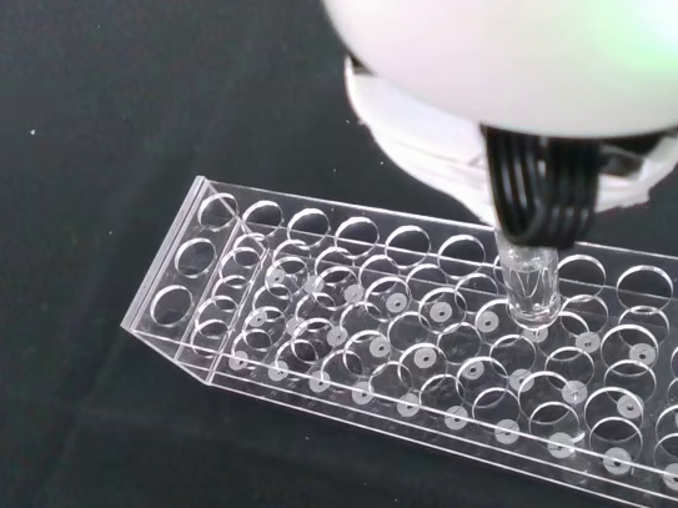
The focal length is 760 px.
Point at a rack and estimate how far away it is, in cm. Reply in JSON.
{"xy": [460, 358], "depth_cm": 33.2}
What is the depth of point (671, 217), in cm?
35.0
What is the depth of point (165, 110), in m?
0.461
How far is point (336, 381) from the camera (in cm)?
34.6
